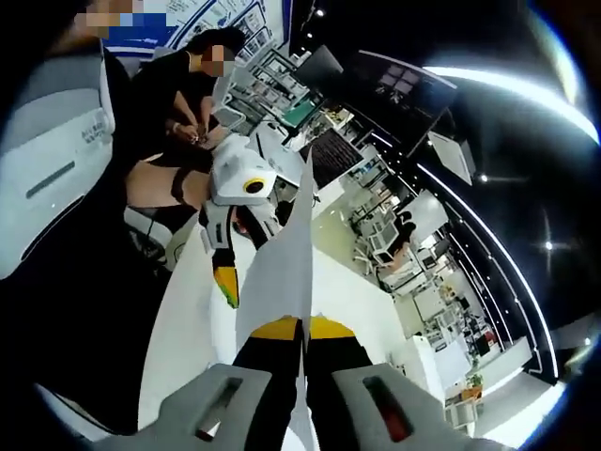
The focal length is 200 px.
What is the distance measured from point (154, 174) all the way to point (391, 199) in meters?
5.055

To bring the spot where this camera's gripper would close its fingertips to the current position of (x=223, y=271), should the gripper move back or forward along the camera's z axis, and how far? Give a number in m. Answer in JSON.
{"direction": "forward", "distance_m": 0.088}

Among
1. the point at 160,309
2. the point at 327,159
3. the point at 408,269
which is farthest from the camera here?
the point at 408,269

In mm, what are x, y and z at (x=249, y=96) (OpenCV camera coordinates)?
(-1181, -3000, 3667)

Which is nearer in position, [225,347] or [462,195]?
[225,347]

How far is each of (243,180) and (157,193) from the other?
201 millimetres

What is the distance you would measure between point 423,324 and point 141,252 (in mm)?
5743

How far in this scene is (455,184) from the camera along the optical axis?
3513 mm

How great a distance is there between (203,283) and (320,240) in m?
2.705

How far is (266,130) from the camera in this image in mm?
1598

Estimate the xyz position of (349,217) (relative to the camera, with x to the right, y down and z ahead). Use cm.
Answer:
(122.8, -26.4, 489.7)

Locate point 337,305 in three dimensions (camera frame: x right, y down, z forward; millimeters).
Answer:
(128, 275, 652)

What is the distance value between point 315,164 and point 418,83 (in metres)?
0.574

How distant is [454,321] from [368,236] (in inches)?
137.45

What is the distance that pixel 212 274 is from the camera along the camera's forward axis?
390 millimetres

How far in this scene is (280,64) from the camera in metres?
3.654

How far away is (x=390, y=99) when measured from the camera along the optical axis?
589mm

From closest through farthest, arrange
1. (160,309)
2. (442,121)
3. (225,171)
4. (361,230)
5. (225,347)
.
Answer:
(225,171) → (160,309) → (225,347) → (442,121) → (361,230)

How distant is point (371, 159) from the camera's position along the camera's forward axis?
503.3 cm

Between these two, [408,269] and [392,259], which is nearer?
[392,259]

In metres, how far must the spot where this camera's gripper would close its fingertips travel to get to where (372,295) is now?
0.921

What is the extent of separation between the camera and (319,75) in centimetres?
115.3

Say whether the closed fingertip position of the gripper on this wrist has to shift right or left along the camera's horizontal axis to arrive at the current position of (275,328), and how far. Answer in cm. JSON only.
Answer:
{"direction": "left", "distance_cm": 2.4}

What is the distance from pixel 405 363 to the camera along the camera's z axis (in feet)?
1.967

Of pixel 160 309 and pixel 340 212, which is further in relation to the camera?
pixel 340 212

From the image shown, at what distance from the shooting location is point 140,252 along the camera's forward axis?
351 mm

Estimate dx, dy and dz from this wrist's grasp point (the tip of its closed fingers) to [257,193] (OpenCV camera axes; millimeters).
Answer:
(-64, -98, 106)
